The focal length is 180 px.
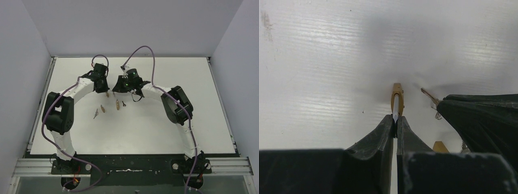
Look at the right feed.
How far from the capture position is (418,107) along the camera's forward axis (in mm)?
206

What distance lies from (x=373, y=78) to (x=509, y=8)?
168 millimetres

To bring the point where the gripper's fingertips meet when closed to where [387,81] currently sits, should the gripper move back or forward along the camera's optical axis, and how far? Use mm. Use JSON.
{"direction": "forward", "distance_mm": 45}

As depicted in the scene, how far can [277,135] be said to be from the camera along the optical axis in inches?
7.98

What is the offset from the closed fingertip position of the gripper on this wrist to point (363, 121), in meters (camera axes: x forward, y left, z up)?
(0.057, 0.035, -0.010)

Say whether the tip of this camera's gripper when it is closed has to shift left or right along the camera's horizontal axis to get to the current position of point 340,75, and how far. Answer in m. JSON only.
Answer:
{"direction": "left", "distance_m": 0.057}

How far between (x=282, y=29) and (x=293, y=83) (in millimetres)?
52

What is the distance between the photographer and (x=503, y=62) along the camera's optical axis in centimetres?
19.8

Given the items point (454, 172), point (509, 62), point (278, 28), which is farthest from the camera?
point (509, 62)

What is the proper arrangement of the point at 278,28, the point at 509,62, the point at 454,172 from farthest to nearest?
the point at 509,62 → the point at 278,28 → the point at 454,172

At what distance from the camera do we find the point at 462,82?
0.202 meters

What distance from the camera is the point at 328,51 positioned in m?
0.181

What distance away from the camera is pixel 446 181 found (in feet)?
0.098

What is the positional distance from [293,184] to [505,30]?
0.766 feet

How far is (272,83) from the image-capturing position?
7.33 inches

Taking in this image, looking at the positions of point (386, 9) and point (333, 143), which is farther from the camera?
point (333, 143)

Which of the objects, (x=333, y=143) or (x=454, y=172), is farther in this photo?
(x=333, y=143)

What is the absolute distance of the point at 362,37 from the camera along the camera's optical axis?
7.06 inches

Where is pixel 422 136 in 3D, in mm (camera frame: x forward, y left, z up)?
(219, -44, -51)

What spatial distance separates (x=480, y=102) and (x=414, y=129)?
9.6cm

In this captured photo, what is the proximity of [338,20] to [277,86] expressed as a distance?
92mm

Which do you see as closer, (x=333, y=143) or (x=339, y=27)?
(x=339, y=27)

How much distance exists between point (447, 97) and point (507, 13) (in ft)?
0.400

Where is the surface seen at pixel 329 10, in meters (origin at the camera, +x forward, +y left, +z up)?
(0.170, 0.055, 0.082)

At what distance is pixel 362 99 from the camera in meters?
0.198

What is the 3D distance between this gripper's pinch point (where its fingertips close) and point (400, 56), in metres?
0.073

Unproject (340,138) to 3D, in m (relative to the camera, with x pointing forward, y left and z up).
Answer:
(0.210, 0.056, -0.049)
